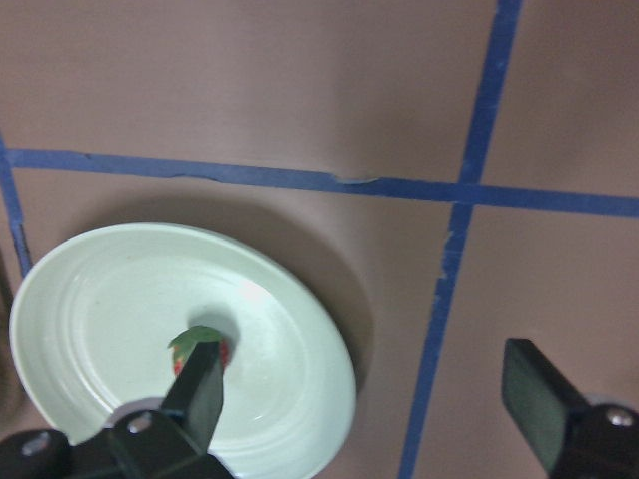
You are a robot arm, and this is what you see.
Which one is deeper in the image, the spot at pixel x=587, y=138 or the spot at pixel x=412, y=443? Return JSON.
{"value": "spot at pixel x=412, y=443"}
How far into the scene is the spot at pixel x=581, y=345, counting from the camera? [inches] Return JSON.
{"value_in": 9.6}
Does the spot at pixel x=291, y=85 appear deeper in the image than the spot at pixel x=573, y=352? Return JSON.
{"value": false}
